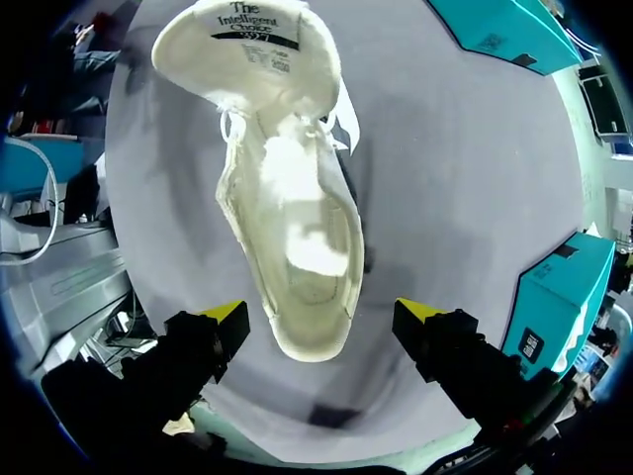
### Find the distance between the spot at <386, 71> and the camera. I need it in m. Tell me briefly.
Close to 0.183 m.

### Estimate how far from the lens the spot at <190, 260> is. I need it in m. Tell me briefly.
0.225 m from the camera.

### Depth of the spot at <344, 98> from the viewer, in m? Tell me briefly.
About 0.184 m.

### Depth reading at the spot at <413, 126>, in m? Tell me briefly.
Maybe 0.193 m.

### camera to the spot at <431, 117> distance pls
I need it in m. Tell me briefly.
Looks like 0.190 m.

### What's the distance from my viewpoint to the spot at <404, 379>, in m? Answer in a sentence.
It's about 0.250 m away.

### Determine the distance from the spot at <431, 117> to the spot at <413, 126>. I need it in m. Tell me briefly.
Roughly 0.029 m.

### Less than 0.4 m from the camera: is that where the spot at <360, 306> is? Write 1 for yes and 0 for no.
1

